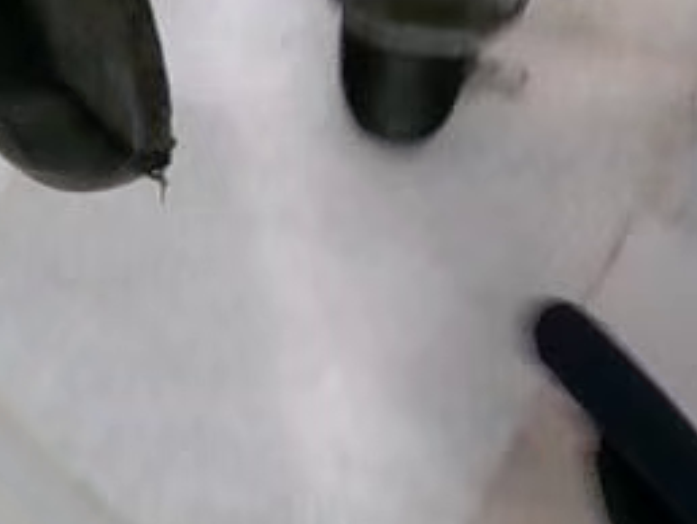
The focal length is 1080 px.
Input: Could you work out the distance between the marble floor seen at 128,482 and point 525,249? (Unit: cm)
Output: 25.2 centimeters
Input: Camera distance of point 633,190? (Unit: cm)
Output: 59.1 centimeters
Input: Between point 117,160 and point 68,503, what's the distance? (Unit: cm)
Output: 53.8 centimeters
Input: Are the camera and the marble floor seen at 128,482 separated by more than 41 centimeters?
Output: yep
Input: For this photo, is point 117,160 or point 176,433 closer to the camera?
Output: point 117,160
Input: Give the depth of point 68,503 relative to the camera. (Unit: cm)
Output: 59.9 centimeters
